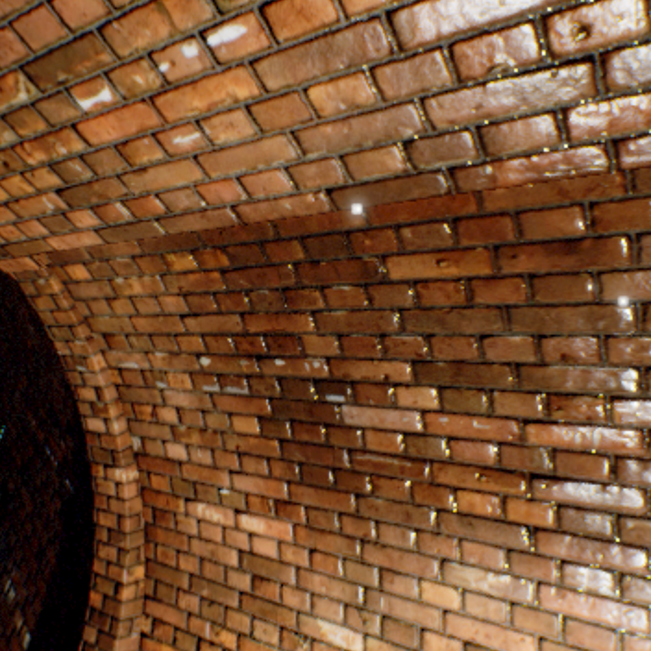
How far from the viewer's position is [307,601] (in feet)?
7.95

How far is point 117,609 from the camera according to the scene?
112 inches

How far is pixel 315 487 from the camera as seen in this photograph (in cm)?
233

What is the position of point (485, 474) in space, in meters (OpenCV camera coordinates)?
(0.50, 0.48, 1.94)

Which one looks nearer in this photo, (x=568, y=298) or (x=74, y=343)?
(x=568, y=298)

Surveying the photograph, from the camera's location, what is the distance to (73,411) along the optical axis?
12.3 ft

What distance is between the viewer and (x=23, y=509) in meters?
4.12

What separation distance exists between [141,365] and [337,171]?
5.19 feet

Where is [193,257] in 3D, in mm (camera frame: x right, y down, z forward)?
(-478, -239, 2076)

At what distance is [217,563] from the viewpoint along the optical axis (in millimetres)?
2684

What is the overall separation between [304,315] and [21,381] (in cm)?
370

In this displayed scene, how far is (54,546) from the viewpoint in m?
3.72

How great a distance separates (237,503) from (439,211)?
164 centimetres

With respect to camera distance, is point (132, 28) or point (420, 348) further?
point (420, 348)

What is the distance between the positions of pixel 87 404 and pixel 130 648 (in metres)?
1.24

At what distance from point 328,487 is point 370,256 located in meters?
1.00

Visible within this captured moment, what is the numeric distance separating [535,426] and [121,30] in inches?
59.4

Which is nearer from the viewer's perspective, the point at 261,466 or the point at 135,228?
the point at 135,228

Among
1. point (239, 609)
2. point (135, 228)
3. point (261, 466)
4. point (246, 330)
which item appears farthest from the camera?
point (239, 609)

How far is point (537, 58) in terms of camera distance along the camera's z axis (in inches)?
41.9

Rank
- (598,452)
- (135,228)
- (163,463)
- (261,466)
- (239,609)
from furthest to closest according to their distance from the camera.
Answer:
(163,463)
(239,609)
(261,466)
(135,228)
(598,452)

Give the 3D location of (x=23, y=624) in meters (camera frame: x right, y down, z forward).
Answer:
(-1.92, 1.89, 3.56)

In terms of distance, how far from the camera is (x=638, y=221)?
1.38 meters
